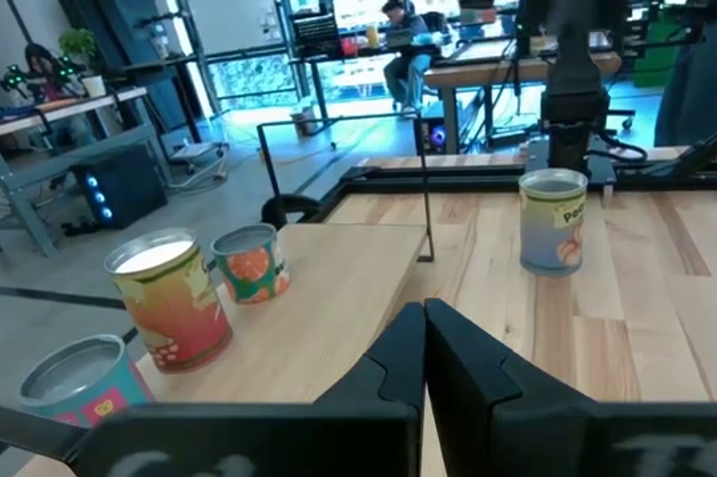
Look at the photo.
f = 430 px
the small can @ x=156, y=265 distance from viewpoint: 31.9 cm
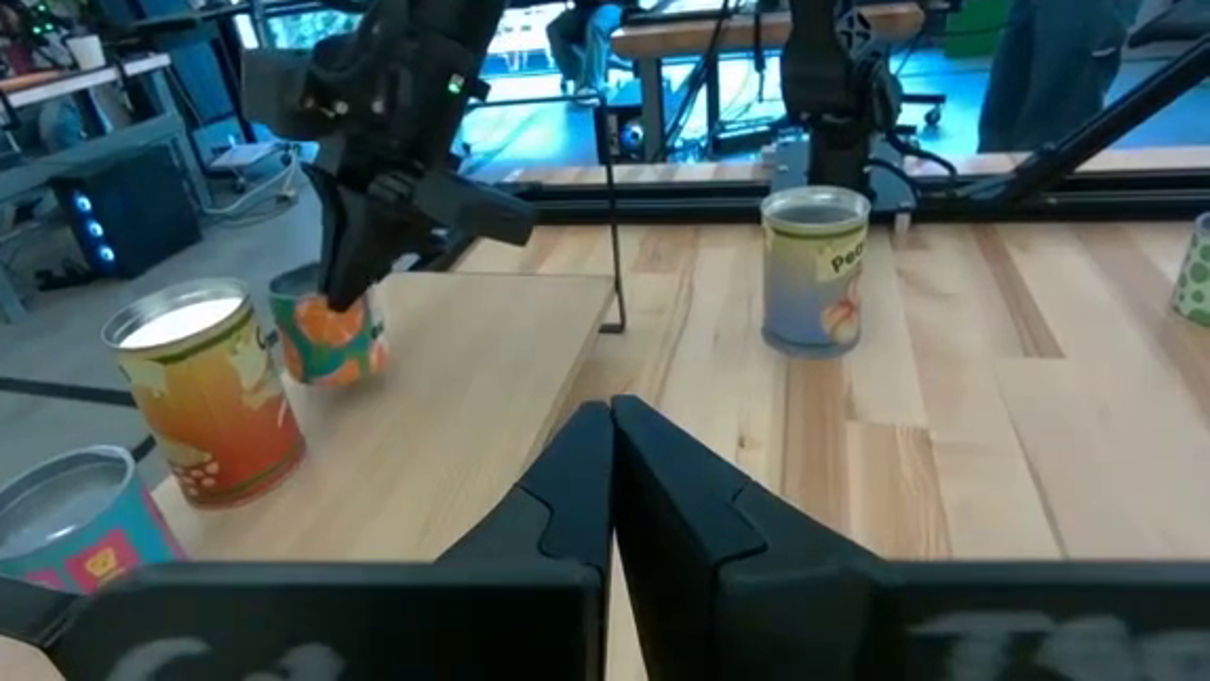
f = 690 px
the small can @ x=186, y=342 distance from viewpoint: 31.9 cm
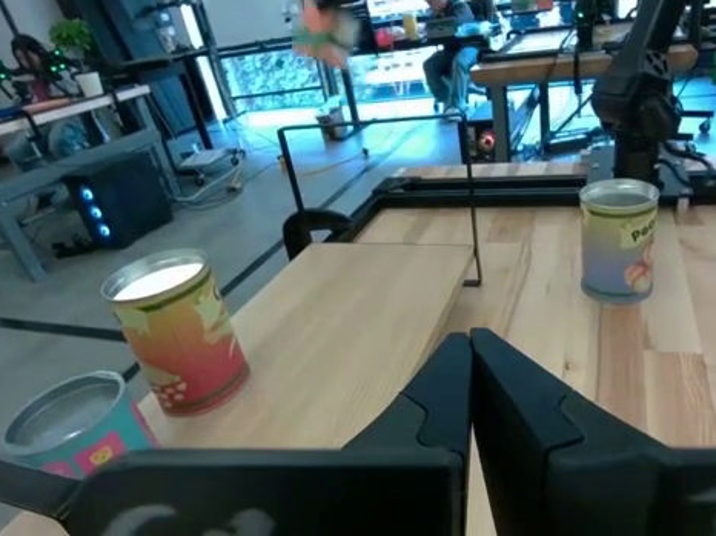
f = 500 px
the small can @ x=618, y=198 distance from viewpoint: 45.9 cm
